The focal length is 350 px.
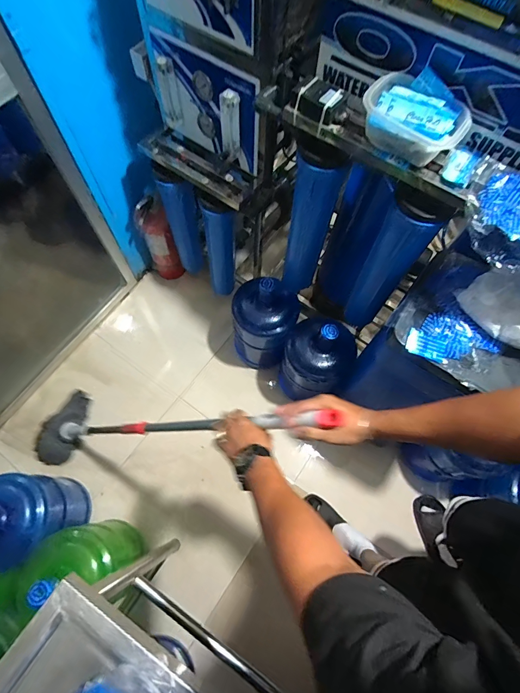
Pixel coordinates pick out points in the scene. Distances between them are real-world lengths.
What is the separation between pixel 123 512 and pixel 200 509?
0.280m

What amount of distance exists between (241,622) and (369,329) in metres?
1.173

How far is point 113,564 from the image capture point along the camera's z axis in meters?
0.976

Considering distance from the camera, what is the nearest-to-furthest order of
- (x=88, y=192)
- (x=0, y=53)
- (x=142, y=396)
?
(x=0, y=53)
(x=88, y=192)
(x=142, y=396)

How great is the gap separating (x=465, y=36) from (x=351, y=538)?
4.320 ft

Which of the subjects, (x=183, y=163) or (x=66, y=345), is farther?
(x=66, y=345)

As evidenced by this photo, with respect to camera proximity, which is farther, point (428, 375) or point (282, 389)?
point (282, 389)

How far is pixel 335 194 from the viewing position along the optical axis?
2.636 feet

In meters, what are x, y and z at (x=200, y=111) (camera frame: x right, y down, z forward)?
(-0.162, -0.647, 0.963)

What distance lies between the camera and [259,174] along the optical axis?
1042mm

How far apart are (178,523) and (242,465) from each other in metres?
0.900

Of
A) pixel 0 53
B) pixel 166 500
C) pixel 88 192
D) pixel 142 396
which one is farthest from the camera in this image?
pixel 142 396

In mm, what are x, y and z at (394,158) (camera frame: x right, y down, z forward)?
(245, -344, 639)

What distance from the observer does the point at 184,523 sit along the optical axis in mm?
1284

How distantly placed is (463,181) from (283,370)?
845mm

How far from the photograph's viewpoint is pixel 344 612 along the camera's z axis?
291 millimetres

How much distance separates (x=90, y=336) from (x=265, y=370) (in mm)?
789

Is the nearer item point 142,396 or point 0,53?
point 0,53

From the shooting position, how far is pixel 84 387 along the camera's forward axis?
1.464m

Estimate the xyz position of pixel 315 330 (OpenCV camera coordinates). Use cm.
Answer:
(18.5, -5.4, 117.6)

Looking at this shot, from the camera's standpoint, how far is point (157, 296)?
68.50 inches

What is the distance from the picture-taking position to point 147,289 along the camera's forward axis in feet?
5.625

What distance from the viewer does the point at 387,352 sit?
0.818 m
